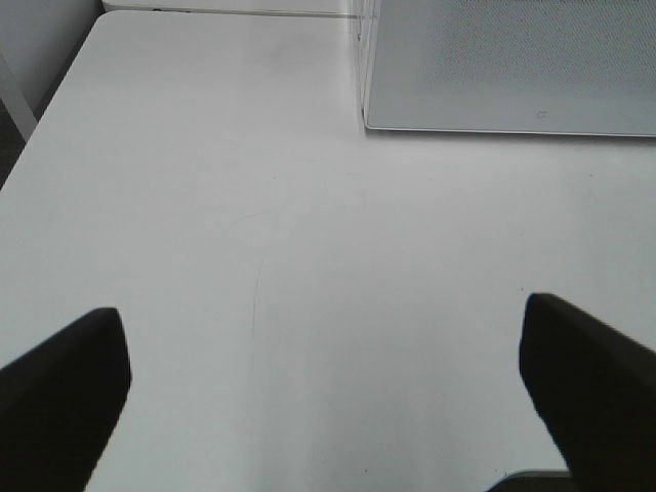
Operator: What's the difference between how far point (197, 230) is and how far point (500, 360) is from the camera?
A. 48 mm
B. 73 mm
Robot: B
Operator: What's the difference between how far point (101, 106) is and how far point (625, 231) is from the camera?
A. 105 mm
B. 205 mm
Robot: A
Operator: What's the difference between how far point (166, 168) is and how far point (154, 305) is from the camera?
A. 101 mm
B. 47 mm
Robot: A
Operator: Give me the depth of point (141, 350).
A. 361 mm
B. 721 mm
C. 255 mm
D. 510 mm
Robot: A
